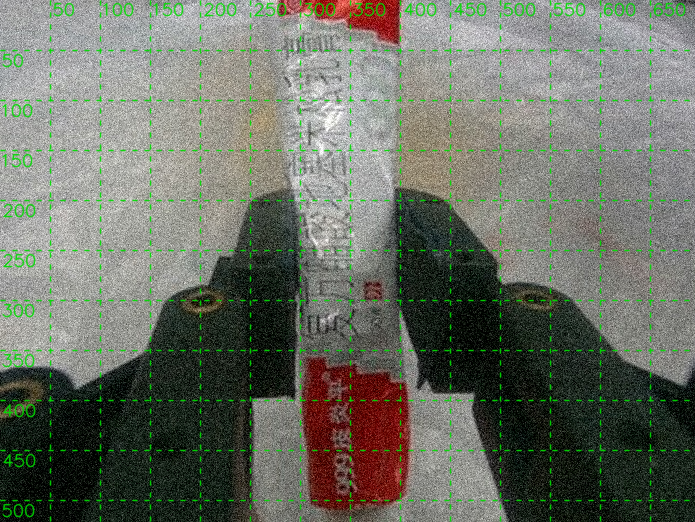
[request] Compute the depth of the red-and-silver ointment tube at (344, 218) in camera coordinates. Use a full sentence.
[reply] The z-distance from the camera to the red-and-silver ointment tube at (344, 218) is 100 millimetres.
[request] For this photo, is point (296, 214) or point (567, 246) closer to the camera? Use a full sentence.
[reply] Of point (296, 214) and point (567, 246), the camera is closer to point (296, 214).
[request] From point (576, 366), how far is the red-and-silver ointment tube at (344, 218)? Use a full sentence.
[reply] The estimated distance from the red-and-silver ointment tube at (344, 218) to point (576, 366) is 52 millimetres.
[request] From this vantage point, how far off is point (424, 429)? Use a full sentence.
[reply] From where the picture was taken, point (424, 429) is about 139 millimetres away.
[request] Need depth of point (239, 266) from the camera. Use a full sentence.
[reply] The photo places point (239, 266) at a depth of 79 millimetres.
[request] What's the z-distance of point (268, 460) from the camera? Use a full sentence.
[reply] Seen from the camera, point (268, 460) lies at a depth of 128 millimetres.
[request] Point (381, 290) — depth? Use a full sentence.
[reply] Looking through the camera, point (381, 290) is about 102 millimetres away.
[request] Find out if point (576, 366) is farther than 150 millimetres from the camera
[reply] no
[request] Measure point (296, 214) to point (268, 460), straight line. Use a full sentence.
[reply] Going straight from point (296, 214) to point (268, 460) covers 71 millimetres.
